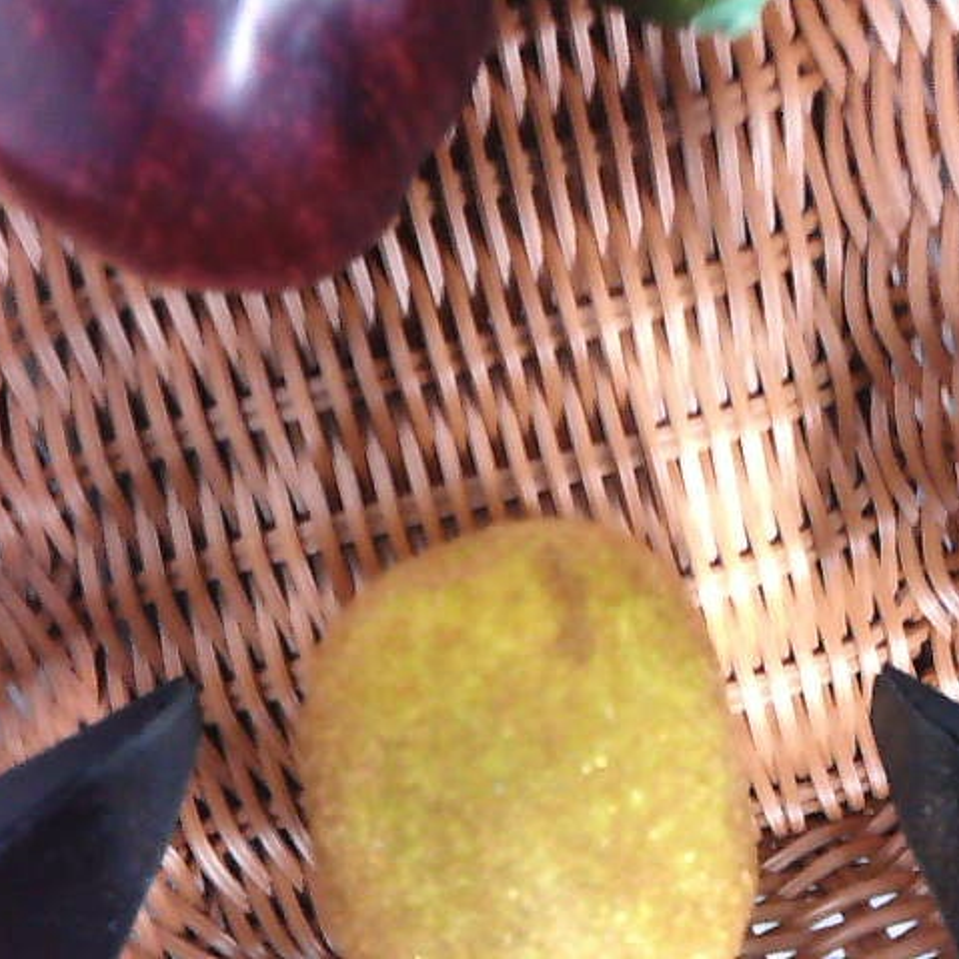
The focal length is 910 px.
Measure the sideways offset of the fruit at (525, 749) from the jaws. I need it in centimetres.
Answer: left by 0.3
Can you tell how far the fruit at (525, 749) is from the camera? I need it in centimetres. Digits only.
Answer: 10.4
